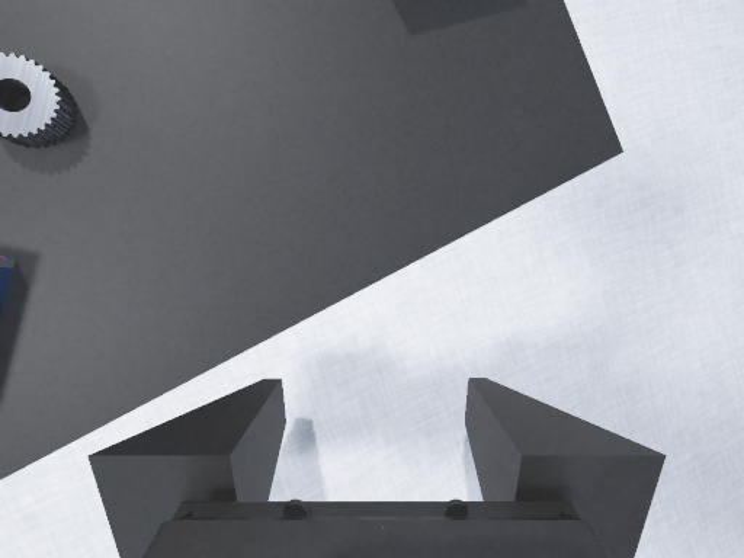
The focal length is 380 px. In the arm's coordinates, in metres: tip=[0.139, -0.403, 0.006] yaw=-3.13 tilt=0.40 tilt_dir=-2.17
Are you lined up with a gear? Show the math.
Gear: pixel (44, 108)
Spot straight below the gripper: (357, 376)
Offset right in the image ~ -0.108 m
Offset up in the image ~ 0.100 m
Image right, in the arm's axes = (cos(yaw), sin(yaw)) = (cos(-3.13), sin(-3.13)) = (-1.000, -0.012)
Image up, in the arm's axes = (-sin(yaw), cos(yaw)) = (0.012, -1.000)
Move = offset right * image right + offset up * image up = -0.108 * (-1.000, -0.012) + 0.100 * (0.012, -1.000) = (0.109, -0.099) m
New position = tip + move = (0.139, -0.403) + (0.109, -0.099) = (0.248, -0.502) m
Length of the move = sqrt(0.109**2 + (-0.099)**2) = 0.147 m
Lined up (within 0.02 m)? 0.147 >= 0.02, so no
